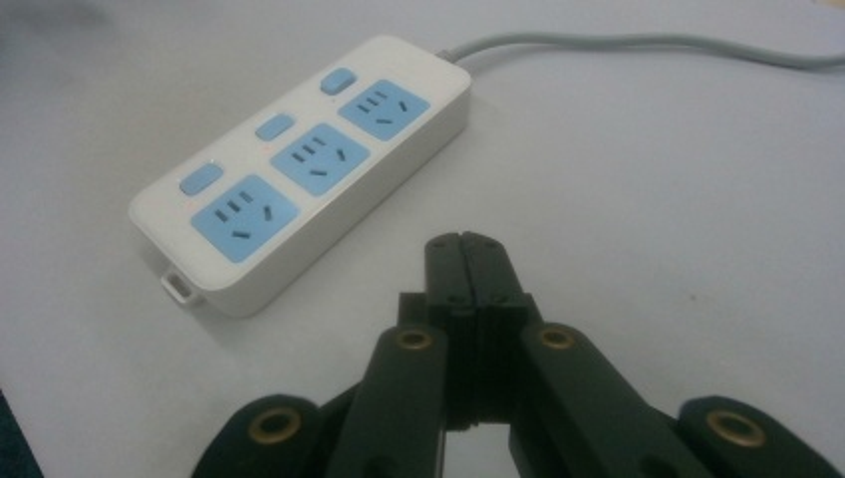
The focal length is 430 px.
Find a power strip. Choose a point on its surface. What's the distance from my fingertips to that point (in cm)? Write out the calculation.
Where the fingertips would meet: pixel (456, 263), depth ≈ 11.2 cm
Power strip: pixel (299, 170), depth ≈ 19.2 cm
Forward = object depth - fingertip depth = 19.2 - 11.2 = 8.0 cm
Right of the fingertips ≈ -6.3 cm
Down from the fingertips ≈ -3.7 cm
Total distance = √(forward² + right² + down²) = √(8.0² + (-6.3)² + (-3.7)²) = 10.8 cm
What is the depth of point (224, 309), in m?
0.175
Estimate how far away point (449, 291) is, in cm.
8.8
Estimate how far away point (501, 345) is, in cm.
8.3
